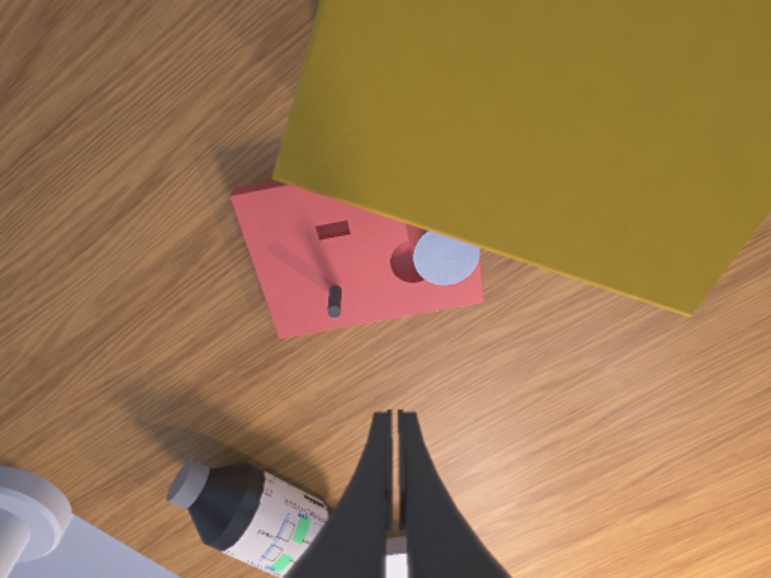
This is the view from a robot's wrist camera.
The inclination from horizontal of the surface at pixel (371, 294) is 0 deg.
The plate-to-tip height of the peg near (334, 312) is 2.4 centimetres.
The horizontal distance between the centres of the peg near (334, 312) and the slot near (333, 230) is 3.9 centimetres.
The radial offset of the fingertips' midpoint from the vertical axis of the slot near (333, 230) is 4.2 centimetres.
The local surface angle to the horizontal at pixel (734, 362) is 0 deg.
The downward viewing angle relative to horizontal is 61 deg.
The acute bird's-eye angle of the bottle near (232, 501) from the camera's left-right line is 42 deg.
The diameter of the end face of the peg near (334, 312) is 0.8 centimetres.
